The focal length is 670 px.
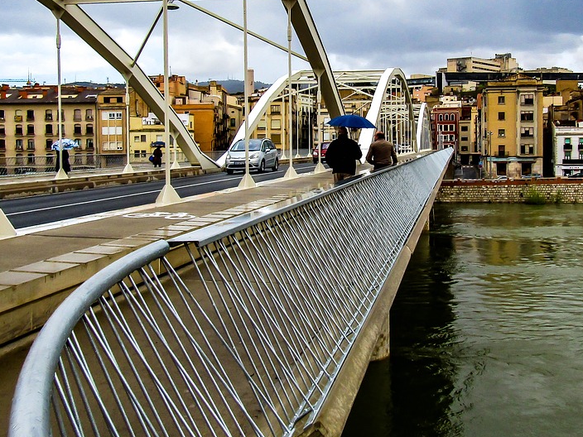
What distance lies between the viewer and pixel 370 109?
31.1 metres

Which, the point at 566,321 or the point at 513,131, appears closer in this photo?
the point at 566,321

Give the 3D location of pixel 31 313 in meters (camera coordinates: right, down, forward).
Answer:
(-1.54, 0.55, 4.17)

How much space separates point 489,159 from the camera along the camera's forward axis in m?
67.1

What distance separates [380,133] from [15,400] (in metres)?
15.2

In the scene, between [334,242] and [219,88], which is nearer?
[334,242]

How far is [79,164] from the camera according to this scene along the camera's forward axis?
28.6 meters

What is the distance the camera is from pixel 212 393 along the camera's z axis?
340 centimetres

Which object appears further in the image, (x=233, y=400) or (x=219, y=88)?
(x=219, y=88)

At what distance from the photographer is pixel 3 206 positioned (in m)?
12.8

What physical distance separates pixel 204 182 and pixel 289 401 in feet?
55.1

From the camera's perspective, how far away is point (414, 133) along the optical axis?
51412 mm

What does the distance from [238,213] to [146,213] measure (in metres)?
1.48

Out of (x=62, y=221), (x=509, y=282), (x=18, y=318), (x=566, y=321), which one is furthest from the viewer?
(x=509, y=282)

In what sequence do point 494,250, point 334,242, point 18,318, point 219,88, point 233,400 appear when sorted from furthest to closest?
1. point 219,88
2. point 494,250
3. point 334,242
4. point 18,318
5. point 233,400

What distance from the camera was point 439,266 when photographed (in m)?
24.7

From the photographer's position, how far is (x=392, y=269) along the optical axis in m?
7.66

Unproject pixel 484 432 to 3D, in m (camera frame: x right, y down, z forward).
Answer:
(2.78, 3.05, 9.70)

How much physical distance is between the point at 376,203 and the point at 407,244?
3.27ft

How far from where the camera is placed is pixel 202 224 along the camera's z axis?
719cm

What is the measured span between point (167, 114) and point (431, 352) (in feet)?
33.7

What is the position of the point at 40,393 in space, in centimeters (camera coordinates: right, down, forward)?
(-58, 40, 164)

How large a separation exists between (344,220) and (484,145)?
68028mm
